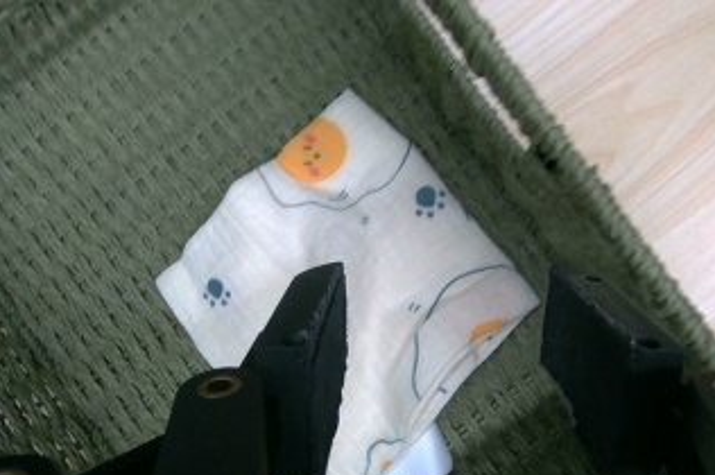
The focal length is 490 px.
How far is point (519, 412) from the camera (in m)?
0.25
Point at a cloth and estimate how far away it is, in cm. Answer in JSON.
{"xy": [347, 202], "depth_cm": 23.7}
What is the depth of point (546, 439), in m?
0.24
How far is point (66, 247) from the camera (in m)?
0.27
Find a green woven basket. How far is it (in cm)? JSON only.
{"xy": [107, 105], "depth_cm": 26.4}
